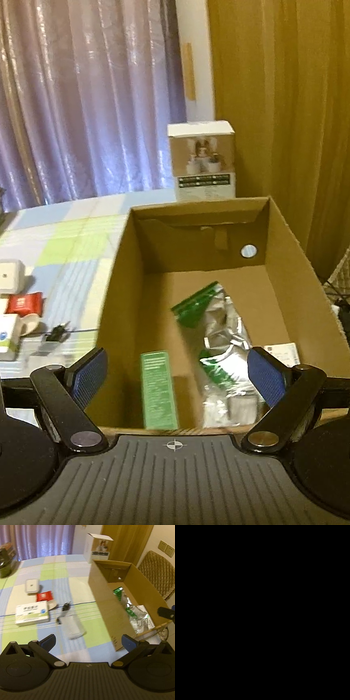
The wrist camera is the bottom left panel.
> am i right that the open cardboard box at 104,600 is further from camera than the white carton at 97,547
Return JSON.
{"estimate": false}
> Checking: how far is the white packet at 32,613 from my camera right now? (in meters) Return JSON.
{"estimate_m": 0.301}
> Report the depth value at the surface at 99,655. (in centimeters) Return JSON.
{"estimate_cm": 28.7}
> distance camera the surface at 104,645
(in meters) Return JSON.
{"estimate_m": 0.309}
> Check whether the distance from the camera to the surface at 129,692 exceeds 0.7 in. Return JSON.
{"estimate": true}
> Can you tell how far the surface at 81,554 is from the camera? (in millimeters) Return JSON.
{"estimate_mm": 1016}
